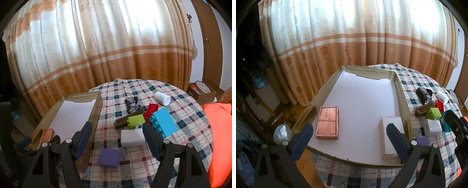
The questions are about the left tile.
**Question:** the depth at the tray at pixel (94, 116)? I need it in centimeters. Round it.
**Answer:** 25 cm

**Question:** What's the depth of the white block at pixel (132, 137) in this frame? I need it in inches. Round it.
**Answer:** 7 in

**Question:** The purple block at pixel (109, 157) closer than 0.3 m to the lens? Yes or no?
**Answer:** Yes

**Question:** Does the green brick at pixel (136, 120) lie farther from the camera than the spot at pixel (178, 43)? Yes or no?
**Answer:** No

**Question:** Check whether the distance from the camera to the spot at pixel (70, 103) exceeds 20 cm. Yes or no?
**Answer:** Yes

